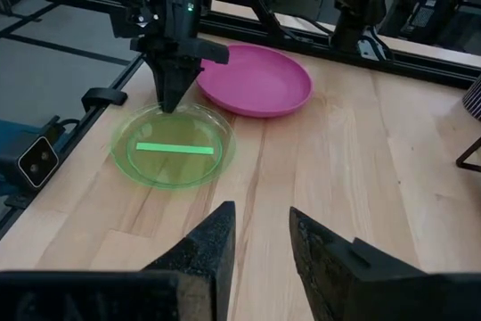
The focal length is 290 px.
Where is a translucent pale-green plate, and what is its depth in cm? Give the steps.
Pixel: (172, 147)
Opposite edges: (111, 146), (235, 146)
Size in pixels = 235 - 111 = 124 px
Physical size ~ 15.8 cm
Distance = focal length * physical size / size in pixels = 290 * 15.8 / 124 = 37.0 cm
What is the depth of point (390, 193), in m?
0.366
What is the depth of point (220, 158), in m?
0.370
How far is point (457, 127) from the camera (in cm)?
47.8
